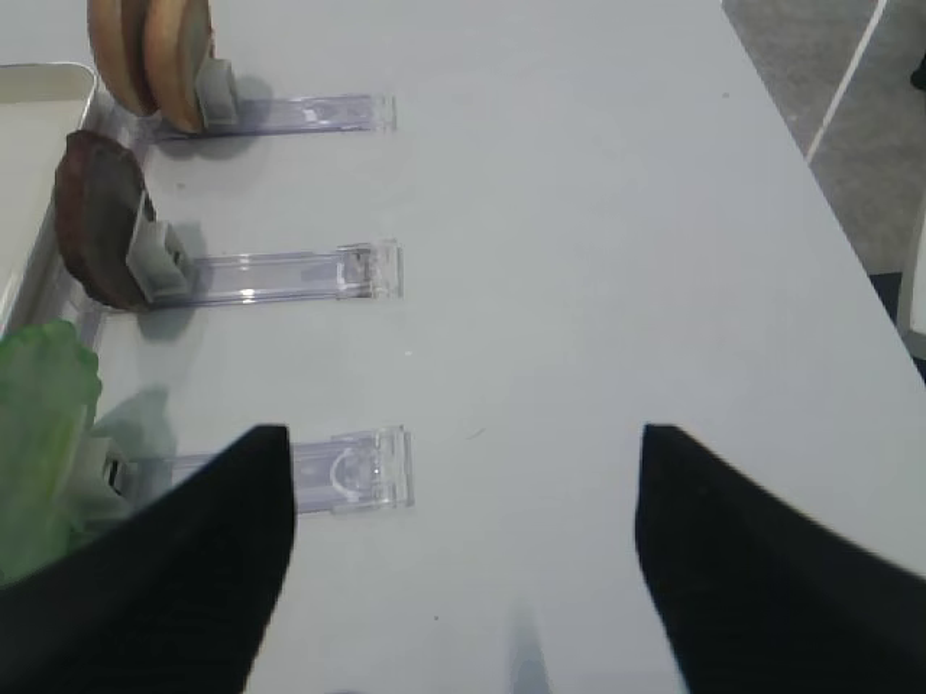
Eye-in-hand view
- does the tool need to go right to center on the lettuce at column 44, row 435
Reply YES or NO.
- NO
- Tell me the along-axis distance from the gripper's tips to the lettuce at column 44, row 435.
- Looking down the gripper's axis, the fingertips are behind the lettuce at column 44, row 435 by 5.7 inches.
